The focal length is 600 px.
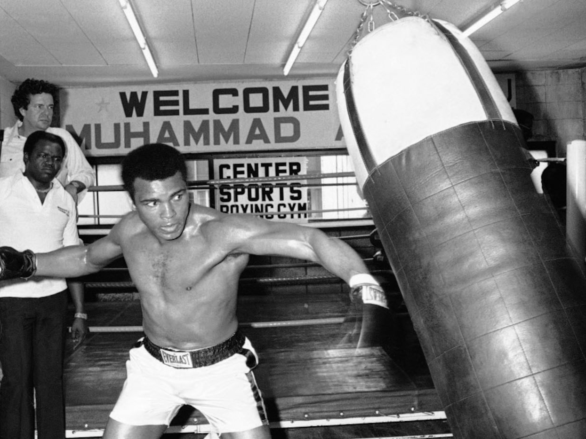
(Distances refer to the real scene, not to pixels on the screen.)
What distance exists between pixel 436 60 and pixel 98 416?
7.68ft

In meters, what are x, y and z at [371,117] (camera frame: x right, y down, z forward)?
(0.29, -0.38, 2.25)

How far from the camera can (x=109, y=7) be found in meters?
5.57

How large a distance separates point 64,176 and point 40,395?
4.52 feet

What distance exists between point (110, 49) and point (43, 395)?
5.05 m

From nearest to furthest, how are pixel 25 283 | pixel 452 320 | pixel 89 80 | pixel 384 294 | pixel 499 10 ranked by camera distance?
pixel 384 294
pixel 452 320
pixel 25 283
pixel 499 10
pixel 89 80

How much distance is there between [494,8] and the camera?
6.02 meters

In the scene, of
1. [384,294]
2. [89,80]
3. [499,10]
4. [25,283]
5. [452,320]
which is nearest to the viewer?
[384,294]

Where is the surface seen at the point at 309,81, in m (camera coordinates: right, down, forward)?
(0.24, -1.99, 8.60)

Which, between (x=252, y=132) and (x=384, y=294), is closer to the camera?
(x=384, y=294)

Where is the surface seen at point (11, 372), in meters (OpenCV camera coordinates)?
(-1.26, 0.69, 2.65)

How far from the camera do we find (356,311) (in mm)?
6290

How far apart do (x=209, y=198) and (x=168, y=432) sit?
5.62m

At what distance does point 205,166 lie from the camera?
8513 millimetres

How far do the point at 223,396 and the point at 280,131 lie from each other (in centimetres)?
664

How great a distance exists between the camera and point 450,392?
79.9 inches

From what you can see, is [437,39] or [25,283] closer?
[437,39]

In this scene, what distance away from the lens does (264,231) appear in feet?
6.70

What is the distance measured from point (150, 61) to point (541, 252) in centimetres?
618

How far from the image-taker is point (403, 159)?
213 cm

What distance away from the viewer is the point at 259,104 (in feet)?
27.9

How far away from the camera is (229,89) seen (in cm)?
851

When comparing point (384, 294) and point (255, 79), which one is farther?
point (255, 79)
